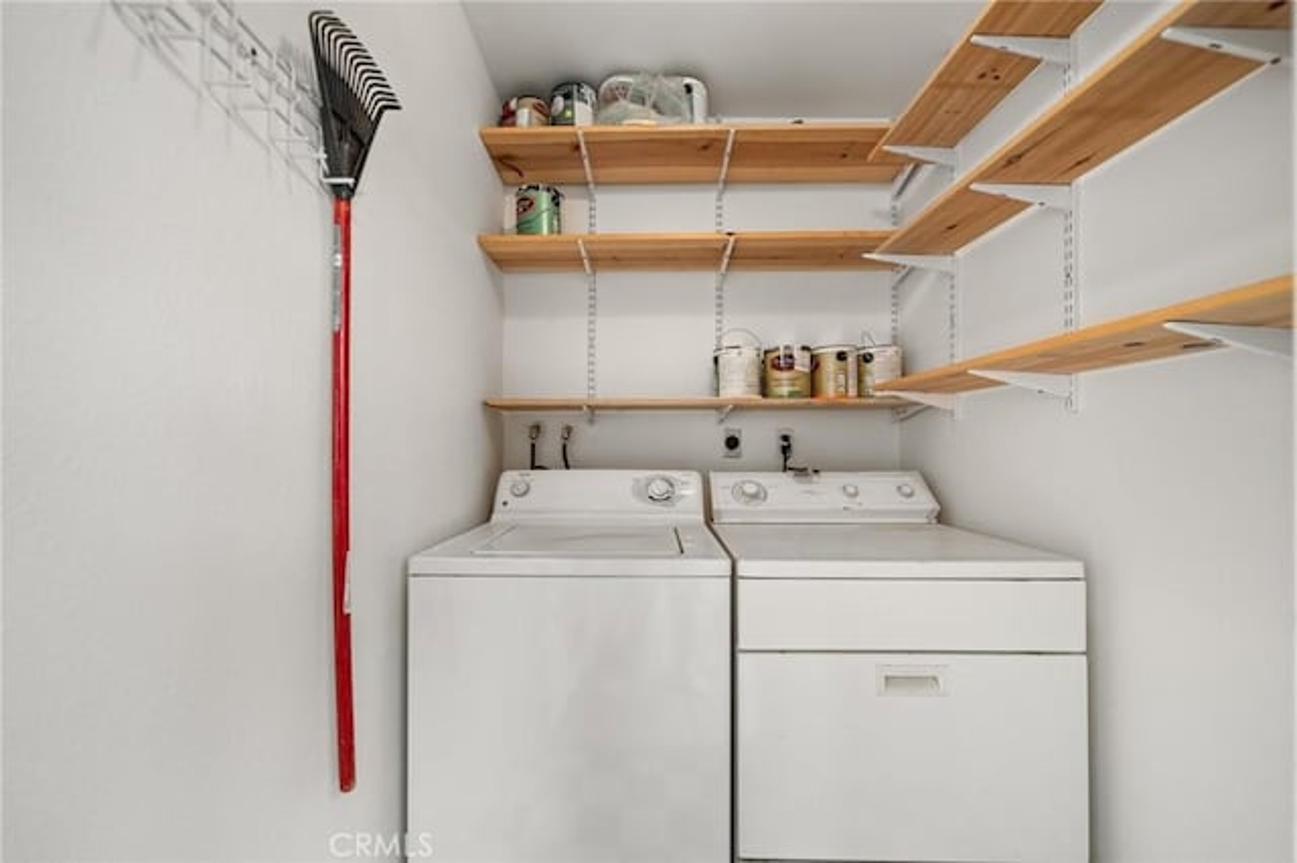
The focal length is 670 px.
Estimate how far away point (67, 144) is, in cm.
87.0
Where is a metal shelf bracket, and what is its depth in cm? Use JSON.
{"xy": [1241, 337], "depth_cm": 111.1}
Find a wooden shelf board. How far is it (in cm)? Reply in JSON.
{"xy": [696, 404], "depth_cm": 247.0}
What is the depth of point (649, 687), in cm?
160.1
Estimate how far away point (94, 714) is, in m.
0.902
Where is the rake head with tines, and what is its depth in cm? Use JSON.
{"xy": [347, 100], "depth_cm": 134.8}
